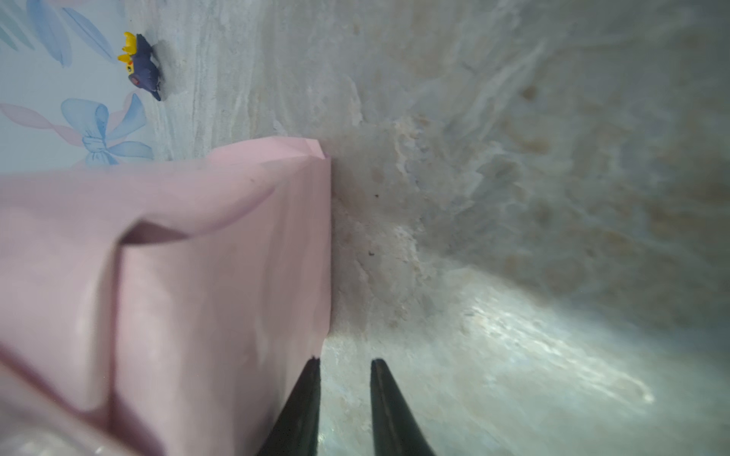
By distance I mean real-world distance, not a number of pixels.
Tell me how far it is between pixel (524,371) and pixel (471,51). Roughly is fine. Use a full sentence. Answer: The segment joining pixel (524,371) and pixel (471,51) has a length of 13 cm.
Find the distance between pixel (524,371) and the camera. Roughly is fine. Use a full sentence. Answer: Relative to the camera, pixel (524,371) sits at a depth of 11 cm.
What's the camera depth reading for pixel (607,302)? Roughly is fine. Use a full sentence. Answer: Along the camera's viewing axis, pixel (607,302) is 9 cm out.
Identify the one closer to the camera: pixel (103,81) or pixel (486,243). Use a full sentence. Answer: Between pixel (103,81) and pixel (486,243), the one closer to the camera is pixel (486,243).
